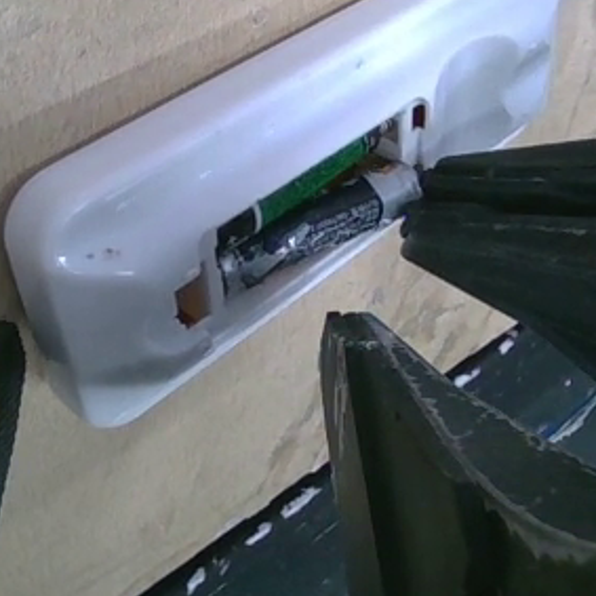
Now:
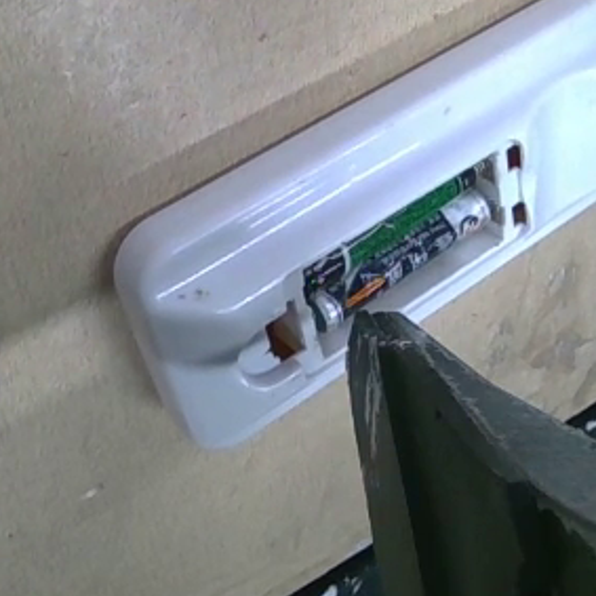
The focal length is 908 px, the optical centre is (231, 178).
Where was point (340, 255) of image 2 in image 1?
[251, 215]
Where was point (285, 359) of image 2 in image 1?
[190, 326]
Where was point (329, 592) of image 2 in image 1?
[197, 576]
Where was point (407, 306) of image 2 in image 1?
[308, 273]
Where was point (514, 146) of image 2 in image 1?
[420, 105]
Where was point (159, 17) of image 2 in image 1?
out of view
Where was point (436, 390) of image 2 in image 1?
on the gripper
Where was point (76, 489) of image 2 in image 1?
out of view
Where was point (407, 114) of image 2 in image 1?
[320, 65]
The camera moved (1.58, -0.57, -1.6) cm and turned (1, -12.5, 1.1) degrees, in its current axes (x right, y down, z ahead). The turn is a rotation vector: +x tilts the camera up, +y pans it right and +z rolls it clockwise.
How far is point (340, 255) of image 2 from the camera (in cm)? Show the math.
Same point in image 1: (251, 215)
Lens distortion: small
Without the rotation = (251, 215) rotated by (-1, 12.5, -1.1) degrees = (454, 230)
Shift in x = 454 - 340 = 114 px
Pixels from centre = 454 - 231 = 223 px
Depth = (focal length · move right - pixels from centre · move ahead) / shift = (908 · 1.58 - 223 · (-1.6)) / 114 = (1434.64 - (-356.8)) / 114 = 1791.44 / 114 = 15.7 cm
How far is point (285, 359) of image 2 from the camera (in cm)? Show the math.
Same point in image 1: (190, 326)
Lens distortion: small
Without the rotation = (190, 326) rotated by (-1, 12.5, -1.1) degrees = (393, 343)
Shift in x = 393 - 285 = 108 px
Pixels from centre = 393 - 231 = 162 px
Depth = (focal length · move right - pixels from centre · move ahead) / shift = (908 · 1.58 - 162 · (-1.6)) / 108 = (1434.64 - (-259.2)) / 108 = 1693.84 / 108 = 15.7 cm
